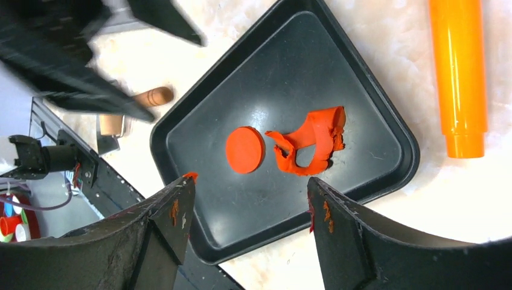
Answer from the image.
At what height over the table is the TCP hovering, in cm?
The tips are 18 cm up.

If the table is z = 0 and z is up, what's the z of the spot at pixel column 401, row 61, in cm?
It's 0 cm up.

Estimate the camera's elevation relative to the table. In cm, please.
It's 30 cm up.

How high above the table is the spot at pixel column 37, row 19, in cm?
It's 23 cm up.

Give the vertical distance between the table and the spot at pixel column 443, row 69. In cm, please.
It's 3 cm up.

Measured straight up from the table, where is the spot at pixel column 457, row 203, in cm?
It's 0 cm up.

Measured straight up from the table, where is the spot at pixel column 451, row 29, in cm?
Its height is 3 cm.

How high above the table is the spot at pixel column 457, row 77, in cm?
Its height is 3 cm.

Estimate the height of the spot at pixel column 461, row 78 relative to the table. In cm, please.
It's 3 cm up.

